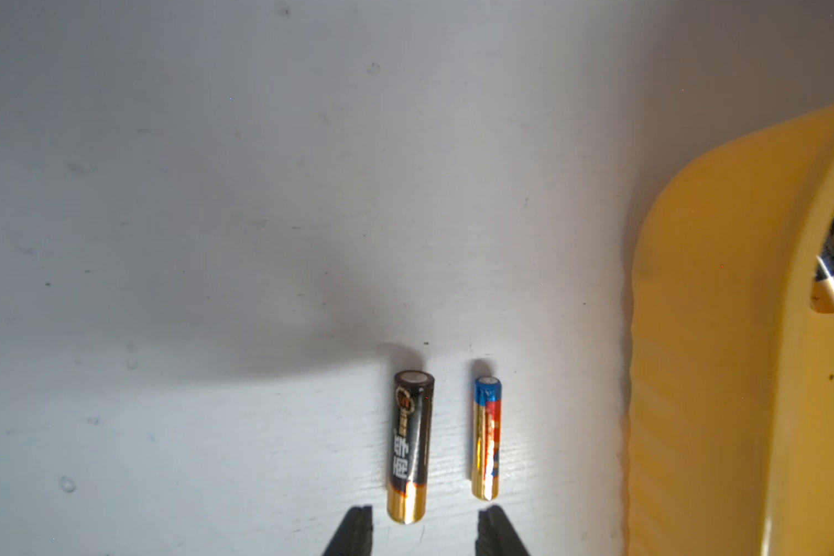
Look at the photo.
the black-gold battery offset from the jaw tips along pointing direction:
0.03 metres
